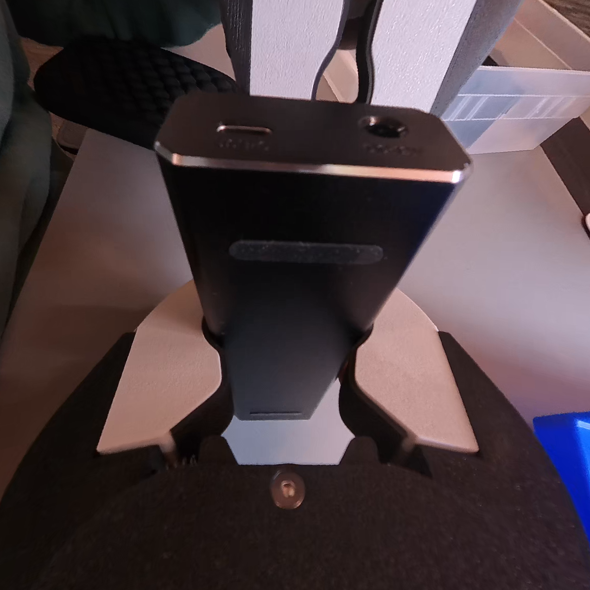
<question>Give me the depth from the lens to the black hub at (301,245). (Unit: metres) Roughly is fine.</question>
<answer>0.05</answer>
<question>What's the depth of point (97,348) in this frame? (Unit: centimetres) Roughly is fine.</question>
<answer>18</answer>
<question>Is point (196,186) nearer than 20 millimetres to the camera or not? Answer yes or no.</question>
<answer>no</answer>
